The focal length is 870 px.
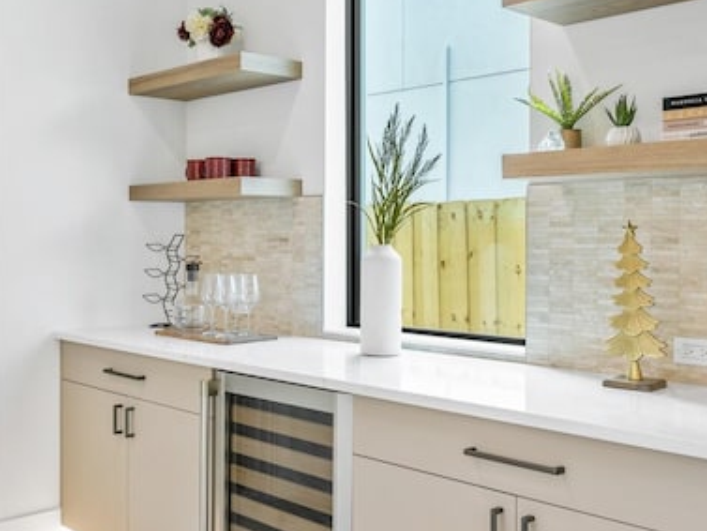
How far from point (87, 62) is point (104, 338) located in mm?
1112

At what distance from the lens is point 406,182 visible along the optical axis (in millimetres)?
2773

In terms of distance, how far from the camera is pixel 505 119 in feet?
9.14

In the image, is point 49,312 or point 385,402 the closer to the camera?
point 385,402

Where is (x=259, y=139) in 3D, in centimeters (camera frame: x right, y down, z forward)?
(-37, -49, 337)

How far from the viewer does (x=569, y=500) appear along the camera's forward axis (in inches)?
70.2

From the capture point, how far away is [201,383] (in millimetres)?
2644

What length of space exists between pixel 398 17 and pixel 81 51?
49.2 inches

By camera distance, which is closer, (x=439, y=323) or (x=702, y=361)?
(x=702, y=361)

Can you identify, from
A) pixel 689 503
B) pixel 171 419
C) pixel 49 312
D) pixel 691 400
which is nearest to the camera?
pixel 689 503

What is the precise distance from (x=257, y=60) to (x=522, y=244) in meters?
1.13

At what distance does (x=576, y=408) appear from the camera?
6.15 feet

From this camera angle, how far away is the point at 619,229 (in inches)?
93.3

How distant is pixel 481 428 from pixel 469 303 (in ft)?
3.28

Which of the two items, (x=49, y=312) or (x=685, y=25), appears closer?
(x=685, y=25)

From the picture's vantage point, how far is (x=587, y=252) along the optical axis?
2436 millimetres

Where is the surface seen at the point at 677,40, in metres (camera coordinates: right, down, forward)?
(0.82, -0.57, 2.25)

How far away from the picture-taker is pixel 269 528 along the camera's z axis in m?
2.50

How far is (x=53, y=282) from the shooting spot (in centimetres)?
327

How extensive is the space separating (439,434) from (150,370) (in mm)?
1185

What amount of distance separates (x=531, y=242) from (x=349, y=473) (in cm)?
85

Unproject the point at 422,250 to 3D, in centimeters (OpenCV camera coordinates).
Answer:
(24, -5, 303)

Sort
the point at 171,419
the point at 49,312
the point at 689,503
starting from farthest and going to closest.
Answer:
the point at 49,312, the point at 171,419, the point at 689,503
